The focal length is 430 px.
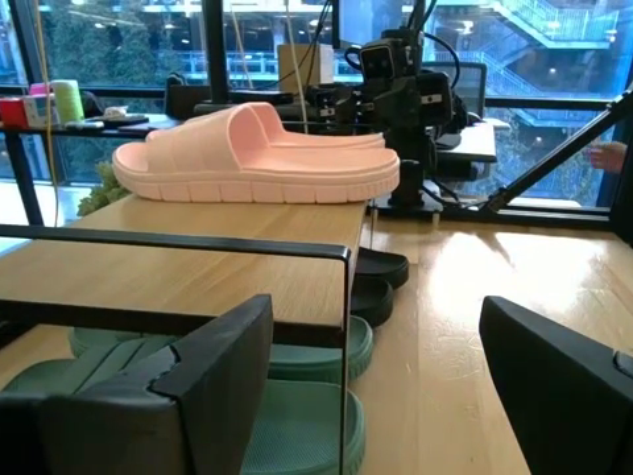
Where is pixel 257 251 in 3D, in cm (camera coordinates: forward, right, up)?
(18.3, -2.4, -0.6)

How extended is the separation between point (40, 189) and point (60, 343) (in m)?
3.33

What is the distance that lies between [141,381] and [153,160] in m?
0.32

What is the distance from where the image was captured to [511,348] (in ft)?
0.29

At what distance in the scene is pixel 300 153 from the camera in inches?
14.76

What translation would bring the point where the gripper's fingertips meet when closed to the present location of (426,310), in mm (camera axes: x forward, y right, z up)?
(359, 106, -61)

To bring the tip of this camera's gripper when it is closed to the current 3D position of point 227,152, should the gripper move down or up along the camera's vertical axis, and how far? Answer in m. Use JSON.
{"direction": "up", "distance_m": 0.084}

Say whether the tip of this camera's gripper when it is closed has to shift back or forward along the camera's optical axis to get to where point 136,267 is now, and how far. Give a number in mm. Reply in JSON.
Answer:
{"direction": "forward", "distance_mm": 131}

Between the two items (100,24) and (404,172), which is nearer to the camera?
(404,172)

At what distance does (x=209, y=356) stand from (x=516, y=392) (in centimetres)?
6.3

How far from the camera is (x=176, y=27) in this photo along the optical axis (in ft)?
10.56

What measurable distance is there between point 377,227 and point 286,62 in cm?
71.0

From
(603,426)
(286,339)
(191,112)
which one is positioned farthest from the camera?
(191,112)

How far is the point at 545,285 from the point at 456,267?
0.11m

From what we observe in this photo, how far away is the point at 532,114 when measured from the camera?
285.9 centimetres

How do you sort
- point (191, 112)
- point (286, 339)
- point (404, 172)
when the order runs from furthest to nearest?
point (191, 112) > point (404, 172) > point (286, 339)

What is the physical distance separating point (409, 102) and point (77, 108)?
2.17 metres

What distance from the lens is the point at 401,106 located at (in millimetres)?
543

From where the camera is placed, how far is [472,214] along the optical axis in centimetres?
72.9

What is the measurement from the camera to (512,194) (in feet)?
2.29

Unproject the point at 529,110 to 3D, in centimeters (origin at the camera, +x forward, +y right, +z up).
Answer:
(285.3, 147.0, 87.8)

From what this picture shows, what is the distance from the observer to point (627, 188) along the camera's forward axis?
2.138ft

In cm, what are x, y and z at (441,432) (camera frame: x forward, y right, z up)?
(31.1, 9.3, -14.5)

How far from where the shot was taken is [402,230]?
70.1cm

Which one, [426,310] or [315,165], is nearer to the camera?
[315,165]

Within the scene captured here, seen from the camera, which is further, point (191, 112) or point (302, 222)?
point (191, 112)

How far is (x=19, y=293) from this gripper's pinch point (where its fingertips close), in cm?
19.0
